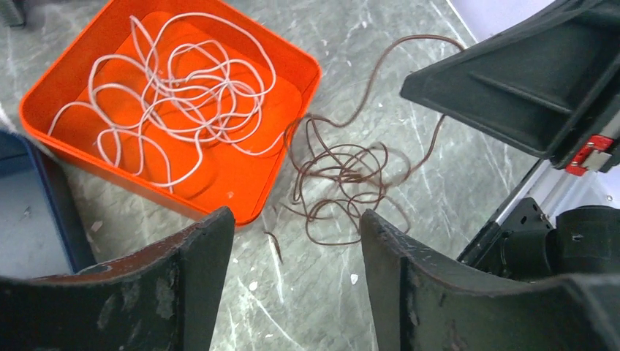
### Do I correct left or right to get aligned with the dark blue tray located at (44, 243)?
left

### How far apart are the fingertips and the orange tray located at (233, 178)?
17.4 centimetres

